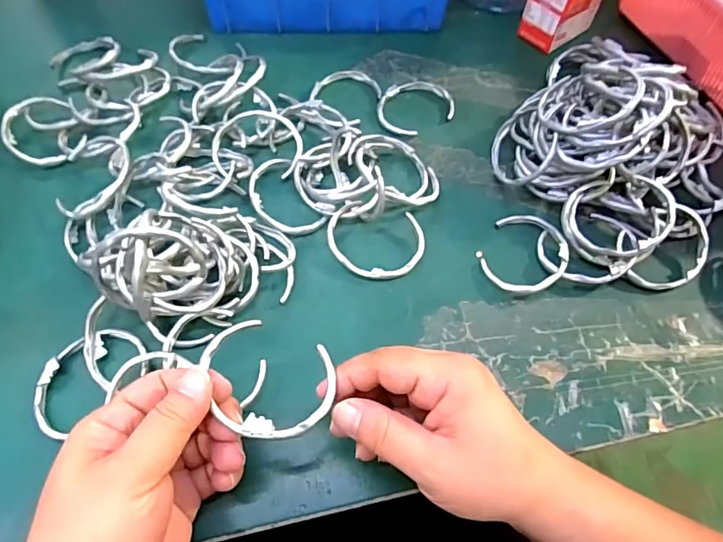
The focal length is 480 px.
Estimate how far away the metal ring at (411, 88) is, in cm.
41.0
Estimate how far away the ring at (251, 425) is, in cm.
23.1
